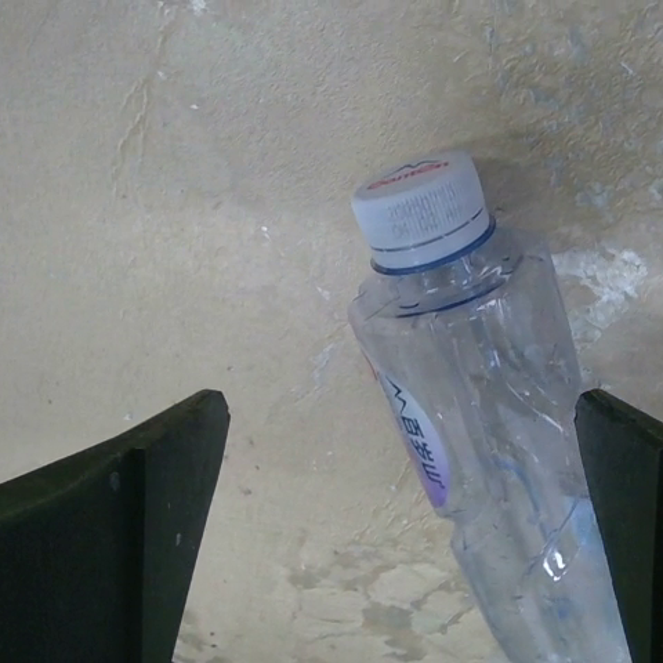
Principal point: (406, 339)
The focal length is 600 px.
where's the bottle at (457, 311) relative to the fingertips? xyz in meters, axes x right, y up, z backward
(0.014, 0.022, 0.009)

